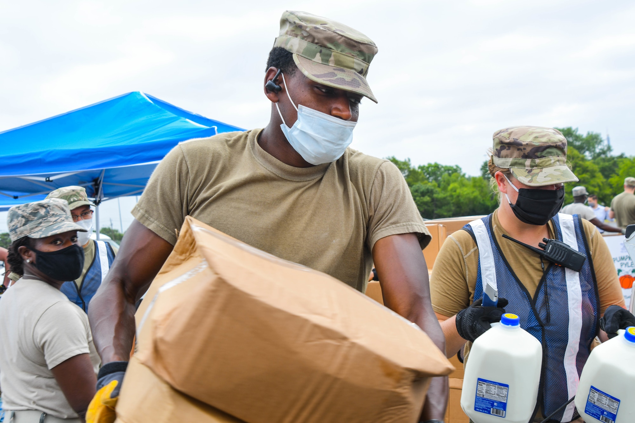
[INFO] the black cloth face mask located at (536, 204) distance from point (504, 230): 0.1 m
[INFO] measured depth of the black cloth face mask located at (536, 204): 1.6 m
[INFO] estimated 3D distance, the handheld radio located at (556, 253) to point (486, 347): 0.4 m
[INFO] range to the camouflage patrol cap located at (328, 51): 1.2 m
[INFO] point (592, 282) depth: 1.6 m
